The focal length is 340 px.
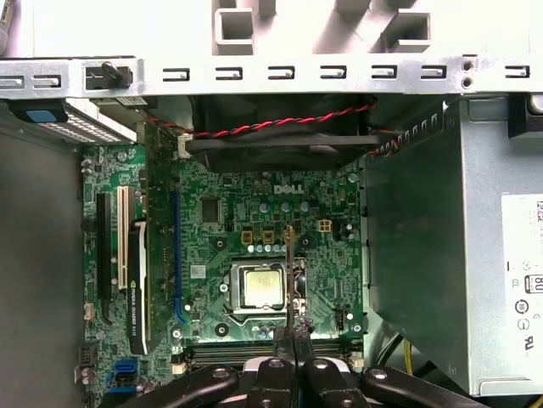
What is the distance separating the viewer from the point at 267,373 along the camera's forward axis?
10.0 cm

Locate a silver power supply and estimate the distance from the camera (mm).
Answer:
(458,256), 162 mm

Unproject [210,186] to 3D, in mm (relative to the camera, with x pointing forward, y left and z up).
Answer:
(297, 52, 19)

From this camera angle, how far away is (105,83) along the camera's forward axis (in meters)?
0.140

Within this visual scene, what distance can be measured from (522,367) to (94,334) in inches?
11.99

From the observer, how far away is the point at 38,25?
30.8 cm

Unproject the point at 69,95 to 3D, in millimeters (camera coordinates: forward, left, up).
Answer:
(139, 84, 47)

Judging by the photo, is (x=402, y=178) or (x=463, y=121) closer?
(x=463, y=121)

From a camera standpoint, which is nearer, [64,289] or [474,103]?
[474,103]

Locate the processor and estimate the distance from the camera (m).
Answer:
(259, 286), 0.290 m

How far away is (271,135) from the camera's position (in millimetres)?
154

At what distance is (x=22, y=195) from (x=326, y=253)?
0.774 feet

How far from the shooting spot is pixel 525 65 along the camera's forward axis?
146mm

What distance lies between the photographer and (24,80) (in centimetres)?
13.8

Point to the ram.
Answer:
(290,264)

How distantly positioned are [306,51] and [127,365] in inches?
12.62

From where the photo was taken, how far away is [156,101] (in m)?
0.150

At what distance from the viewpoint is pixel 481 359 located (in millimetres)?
156

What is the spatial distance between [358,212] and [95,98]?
0.738ft

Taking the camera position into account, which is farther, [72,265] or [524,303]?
[72,265]
